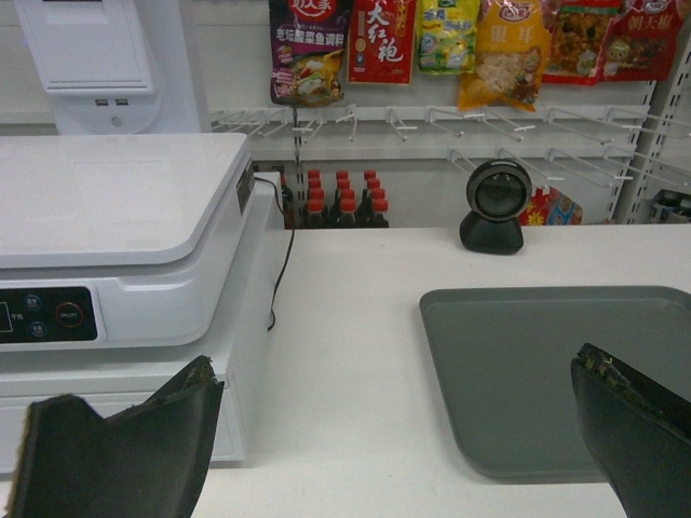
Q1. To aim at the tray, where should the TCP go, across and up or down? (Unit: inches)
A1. 5.0 inches to the right and 9.6 inches down

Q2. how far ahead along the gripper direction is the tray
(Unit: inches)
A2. 9.5 inches

